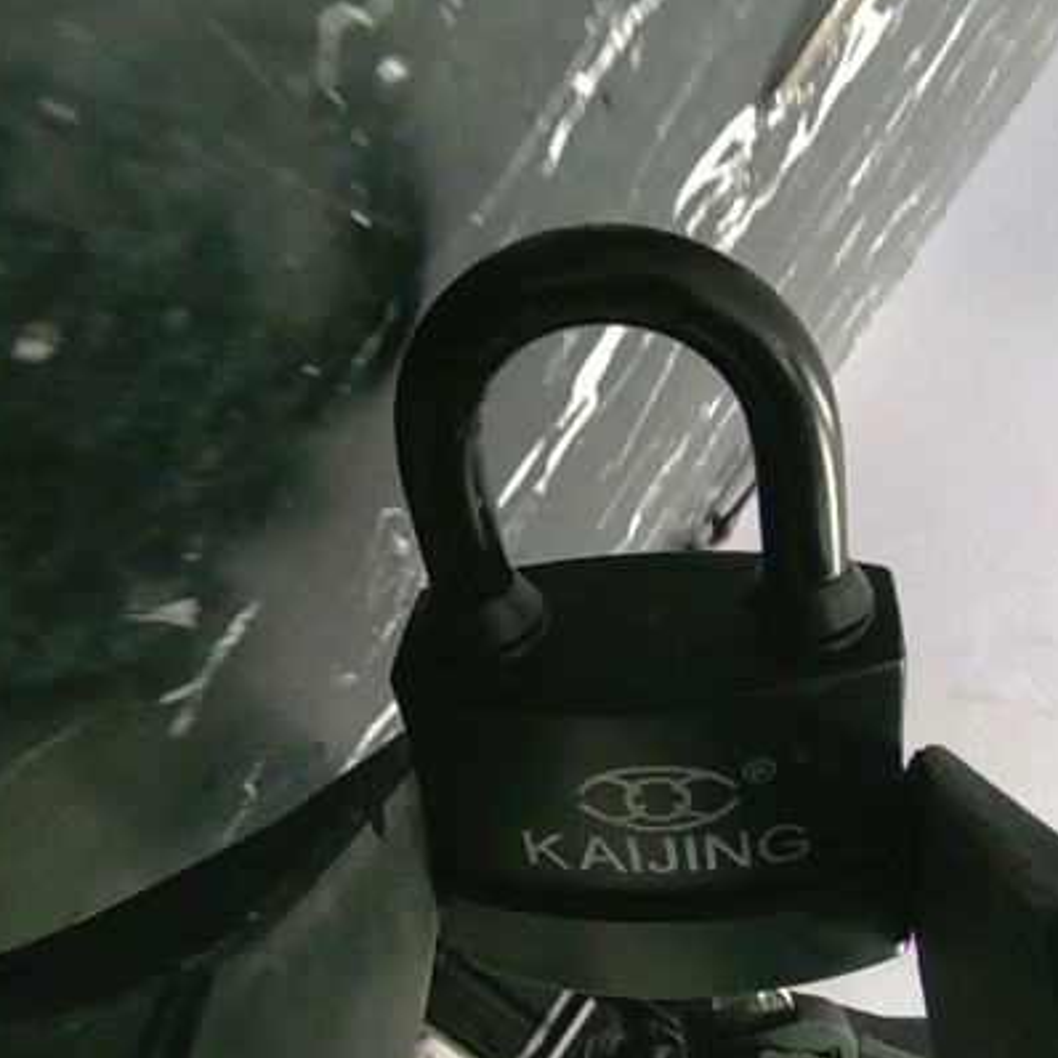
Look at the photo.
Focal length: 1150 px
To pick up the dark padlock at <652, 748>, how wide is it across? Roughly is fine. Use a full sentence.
From the image, the width of the dark padlock at <652, 748> is estimated at 2 in.
